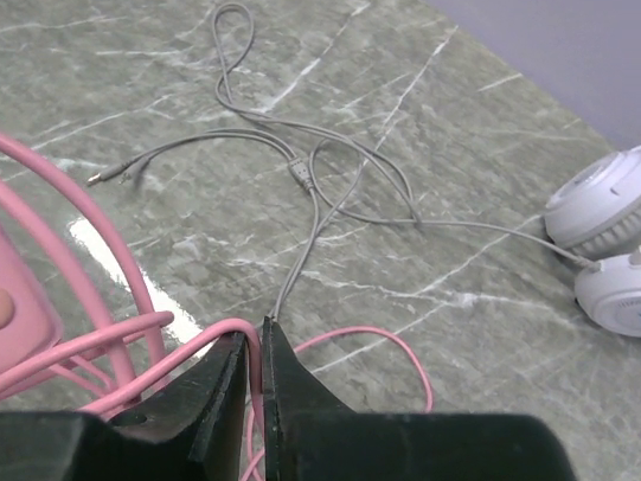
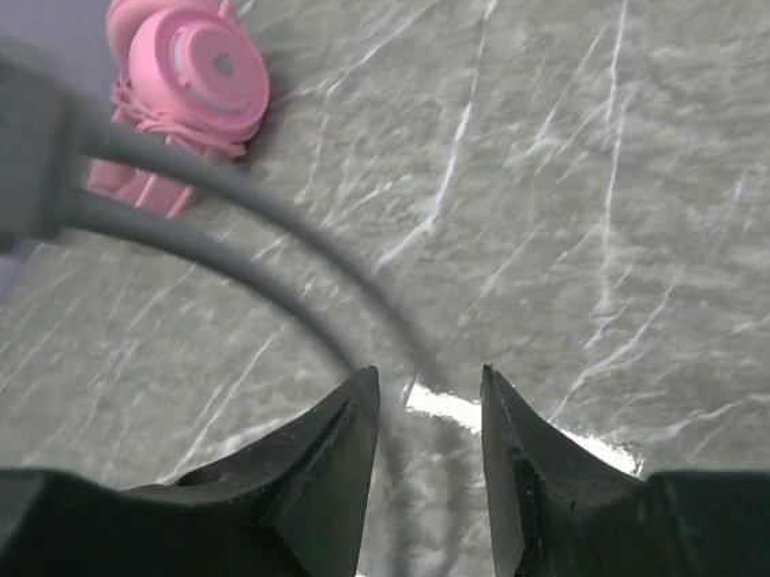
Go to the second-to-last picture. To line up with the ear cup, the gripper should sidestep right.
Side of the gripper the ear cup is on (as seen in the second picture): left
